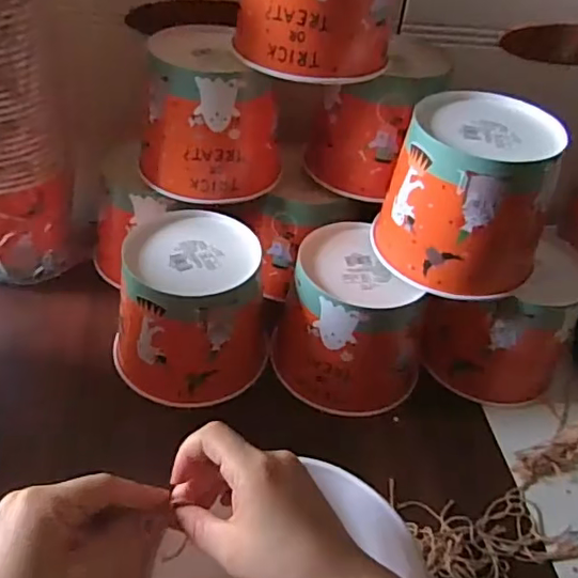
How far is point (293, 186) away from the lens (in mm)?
718

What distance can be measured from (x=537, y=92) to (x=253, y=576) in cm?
74.6

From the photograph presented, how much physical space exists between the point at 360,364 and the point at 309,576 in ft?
0.958

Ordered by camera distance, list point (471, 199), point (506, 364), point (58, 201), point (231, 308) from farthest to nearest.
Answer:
1. point (58, 201)
2. point (506, 364)
3. point (231, 308)
4. point (471, 199)

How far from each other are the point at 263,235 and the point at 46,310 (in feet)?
0.851

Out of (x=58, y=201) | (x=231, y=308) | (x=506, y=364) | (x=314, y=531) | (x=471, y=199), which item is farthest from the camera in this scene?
(x=58, y=201)

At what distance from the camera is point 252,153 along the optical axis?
0.622 m

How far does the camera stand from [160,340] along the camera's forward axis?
56.1cm

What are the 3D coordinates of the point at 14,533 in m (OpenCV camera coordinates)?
(-0.134, 0.119, 0.292)

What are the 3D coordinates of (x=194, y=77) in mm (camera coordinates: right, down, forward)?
(-88, -199, 553)

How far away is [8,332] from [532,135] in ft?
1.812

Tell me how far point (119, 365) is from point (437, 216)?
1.163 feet

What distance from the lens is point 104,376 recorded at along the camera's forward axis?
0.639 metres

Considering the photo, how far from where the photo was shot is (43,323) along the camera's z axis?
0.651 m

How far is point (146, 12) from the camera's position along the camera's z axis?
2.209 feet

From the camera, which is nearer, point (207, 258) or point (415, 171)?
point (415, 171)

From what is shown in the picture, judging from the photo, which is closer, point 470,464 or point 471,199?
point 471,199

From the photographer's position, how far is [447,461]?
1.929ft

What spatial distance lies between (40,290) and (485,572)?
546 mm

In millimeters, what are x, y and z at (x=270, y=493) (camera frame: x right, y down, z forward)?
(-9, 103, 304)

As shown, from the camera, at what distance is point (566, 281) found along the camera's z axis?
57.6 centimetres

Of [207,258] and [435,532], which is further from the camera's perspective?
[207,258]

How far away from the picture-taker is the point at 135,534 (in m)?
0.337
